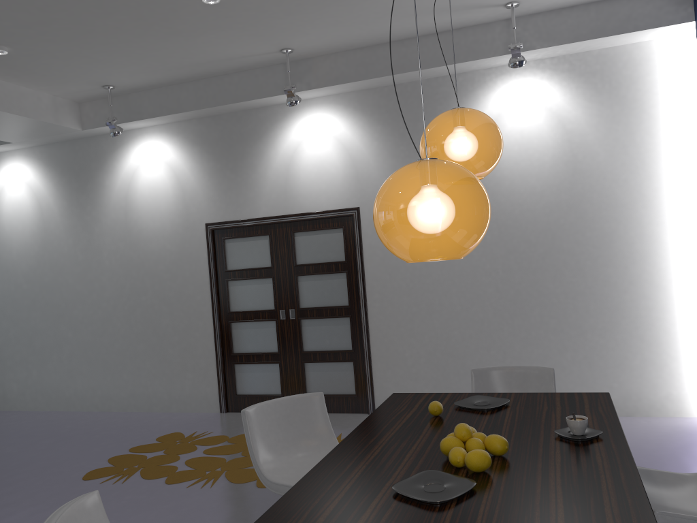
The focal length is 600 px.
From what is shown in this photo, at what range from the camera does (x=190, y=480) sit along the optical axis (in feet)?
14.8

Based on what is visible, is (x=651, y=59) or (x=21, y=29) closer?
(x=21, y=29)

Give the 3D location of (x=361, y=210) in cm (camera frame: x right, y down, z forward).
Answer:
(13, -50, 597)

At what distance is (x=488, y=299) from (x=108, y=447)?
375 centimetres

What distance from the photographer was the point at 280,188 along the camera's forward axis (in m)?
6.24

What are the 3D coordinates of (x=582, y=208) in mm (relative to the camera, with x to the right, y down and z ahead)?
(2059, -470, 5315)

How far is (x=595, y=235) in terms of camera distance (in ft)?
17.3

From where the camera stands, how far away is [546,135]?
5.39 meters

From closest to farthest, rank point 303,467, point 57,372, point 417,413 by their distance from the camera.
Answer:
point 417,413 < point 303,467 < point 57,372

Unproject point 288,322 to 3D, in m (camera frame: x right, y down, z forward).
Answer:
(-0.63, 0.63, 6.29)

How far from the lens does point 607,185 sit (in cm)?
524

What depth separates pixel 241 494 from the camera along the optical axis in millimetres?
4154

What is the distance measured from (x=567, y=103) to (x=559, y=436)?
3758mm

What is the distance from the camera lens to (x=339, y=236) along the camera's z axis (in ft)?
20.0

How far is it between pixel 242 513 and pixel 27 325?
4892mm

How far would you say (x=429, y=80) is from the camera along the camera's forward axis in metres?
5.72

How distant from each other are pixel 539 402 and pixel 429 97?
356 centimetres

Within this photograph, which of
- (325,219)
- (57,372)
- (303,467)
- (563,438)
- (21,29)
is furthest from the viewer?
(57,372)

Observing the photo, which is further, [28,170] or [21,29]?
[28,170]

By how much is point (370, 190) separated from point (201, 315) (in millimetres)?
2333

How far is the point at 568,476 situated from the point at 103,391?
6.25m

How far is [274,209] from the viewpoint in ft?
20.6
